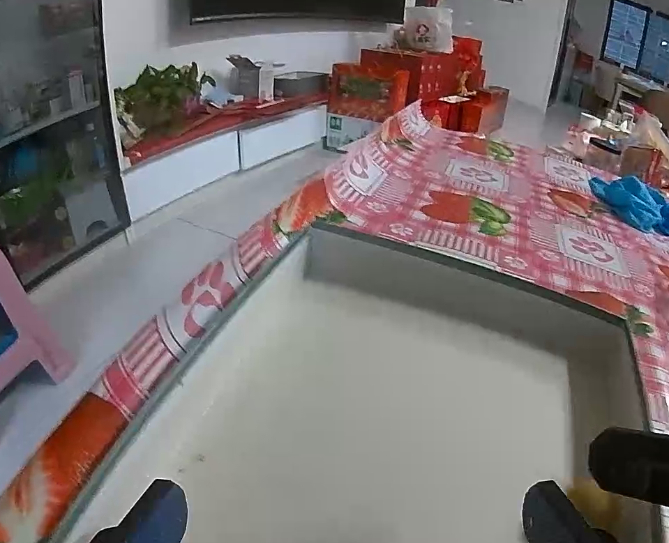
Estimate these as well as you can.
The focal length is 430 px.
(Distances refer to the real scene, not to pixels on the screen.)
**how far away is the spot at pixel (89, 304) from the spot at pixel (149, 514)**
approximately 124.1 centimeters

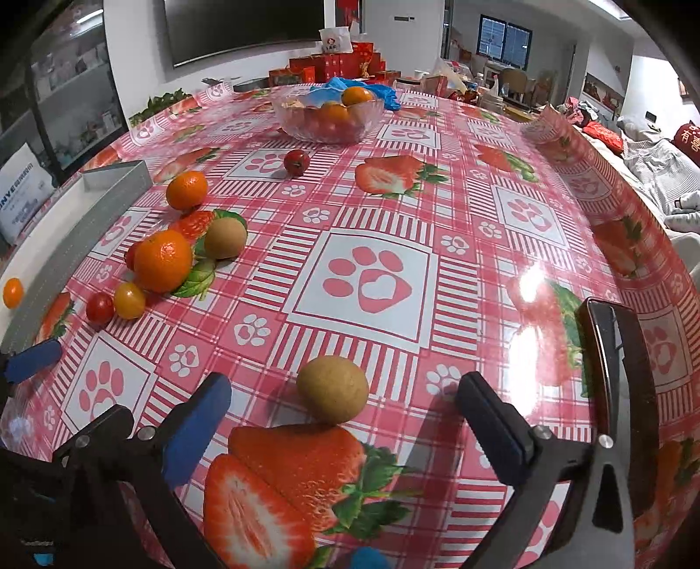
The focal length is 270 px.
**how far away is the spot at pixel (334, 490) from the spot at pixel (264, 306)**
approximately 9.7 centimeters

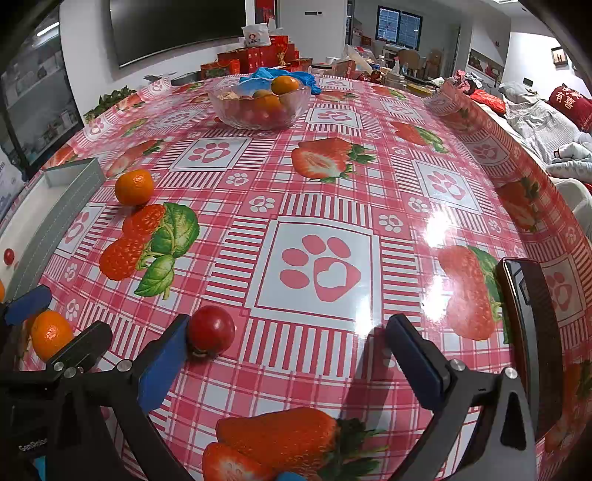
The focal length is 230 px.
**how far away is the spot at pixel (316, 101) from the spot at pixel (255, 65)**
approximately 210.3 centimeters

